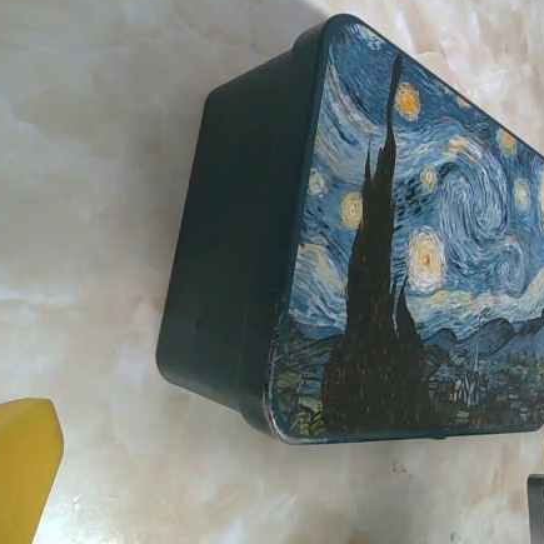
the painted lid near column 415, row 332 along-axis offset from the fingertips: 2.7 inches
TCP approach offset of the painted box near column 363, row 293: 2.4 inches
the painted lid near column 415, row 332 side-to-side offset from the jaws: right: 1.5 inches
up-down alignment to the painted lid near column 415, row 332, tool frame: down: 1.1 inches
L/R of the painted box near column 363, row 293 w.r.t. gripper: right
